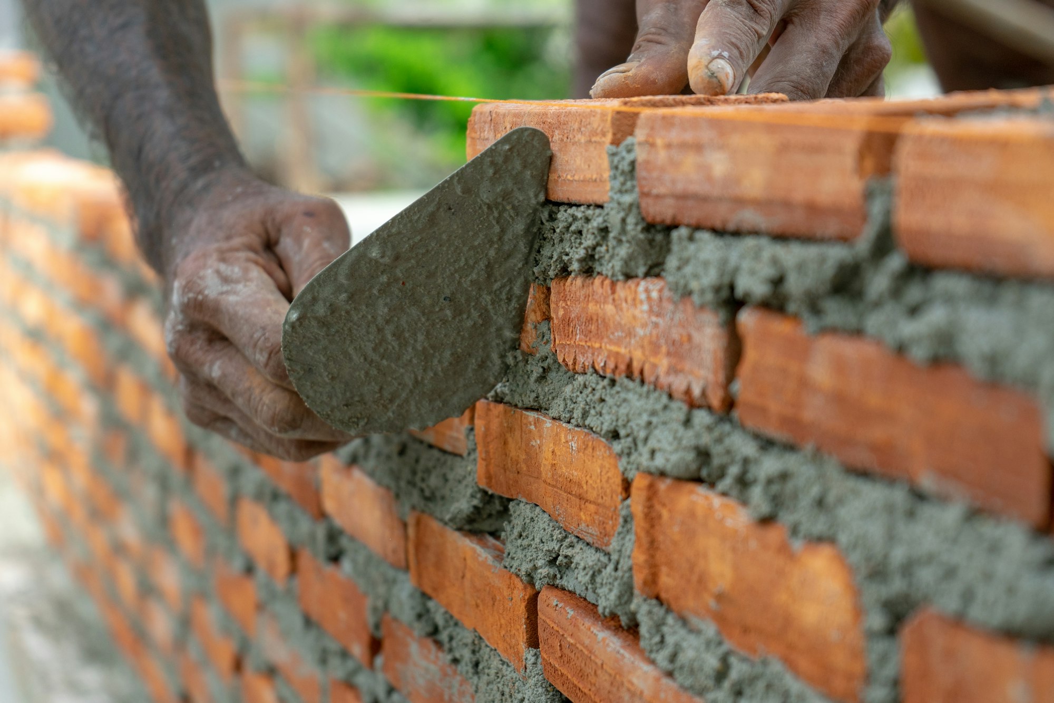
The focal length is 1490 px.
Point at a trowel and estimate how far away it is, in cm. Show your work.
Pixel: (425, 299)
Opposite edges: (323, 419), (549, 149)
Apparent span = √((549 - 323)² + (419 - 149)²) = 352 px
Physical span ≈ 17.0 cm
Depth = focal length · physical span / apparent span = 1490 · 17.0 / 352 = 72.0 cm
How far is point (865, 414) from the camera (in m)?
0.548
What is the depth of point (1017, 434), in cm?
50.5
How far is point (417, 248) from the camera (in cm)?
70.7
